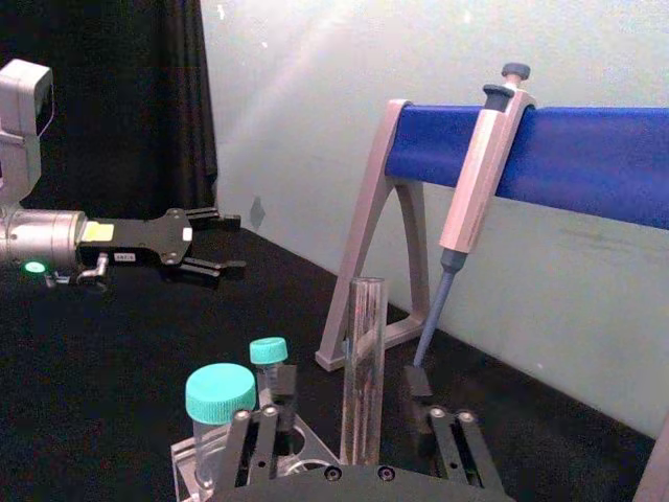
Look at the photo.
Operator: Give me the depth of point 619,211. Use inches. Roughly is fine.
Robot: I'd estimate 10 in.
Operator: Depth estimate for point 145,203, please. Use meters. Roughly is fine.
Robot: Maybe 0.97 m.
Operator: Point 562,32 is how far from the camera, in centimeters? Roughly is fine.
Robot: 36 cm or so.
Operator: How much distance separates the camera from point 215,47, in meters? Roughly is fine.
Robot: I'd estimate 0.89 m.
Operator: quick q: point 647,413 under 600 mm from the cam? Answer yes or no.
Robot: Yes.
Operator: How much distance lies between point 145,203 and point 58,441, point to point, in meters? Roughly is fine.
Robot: That's roughly 0.73 m.
